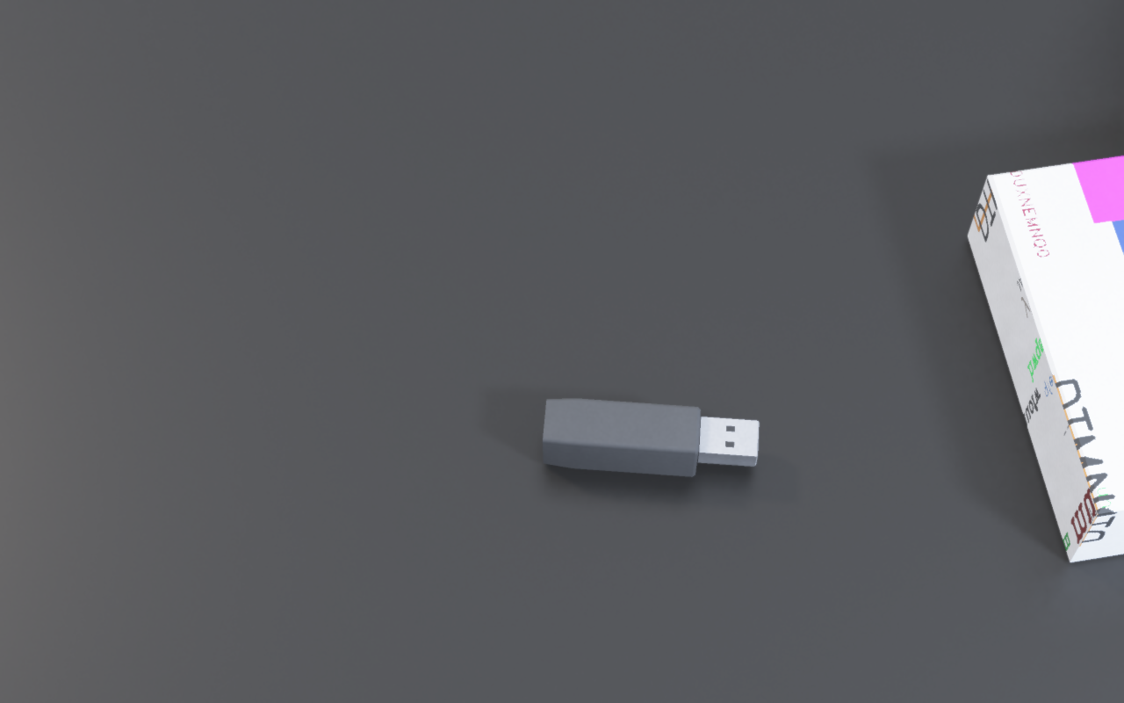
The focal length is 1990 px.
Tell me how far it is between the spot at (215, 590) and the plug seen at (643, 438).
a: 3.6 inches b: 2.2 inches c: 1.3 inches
a
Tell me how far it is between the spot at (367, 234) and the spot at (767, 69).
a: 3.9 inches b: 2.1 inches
a
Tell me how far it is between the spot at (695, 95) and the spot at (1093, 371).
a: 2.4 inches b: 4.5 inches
b
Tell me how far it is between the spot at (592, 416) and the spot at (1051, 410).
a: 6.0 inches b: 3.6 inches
b
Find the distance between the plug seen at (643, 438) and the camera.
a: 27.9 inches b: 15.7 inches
b
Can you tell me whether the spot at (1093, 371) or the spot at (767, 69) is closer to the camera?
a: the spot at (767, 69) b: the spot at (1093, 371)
b
